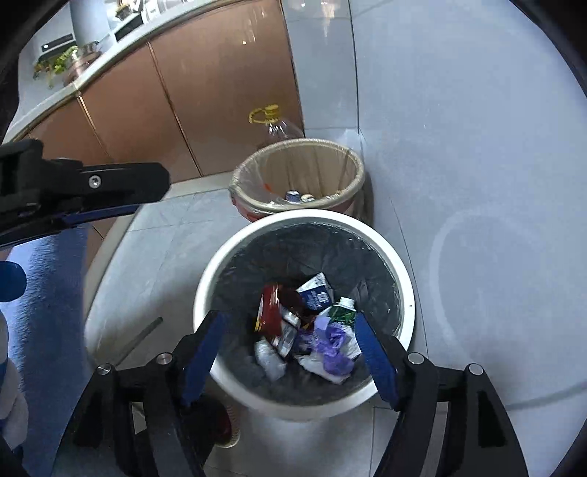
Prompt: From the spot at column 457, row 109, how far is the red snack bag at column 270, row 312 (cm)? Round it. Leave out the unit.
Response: 33

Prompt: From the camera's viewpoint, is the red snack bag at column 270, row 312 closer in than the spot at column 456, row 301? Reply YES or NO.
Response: NO

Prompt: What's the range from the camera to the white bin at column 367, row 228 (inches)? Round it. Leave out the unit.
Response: 10

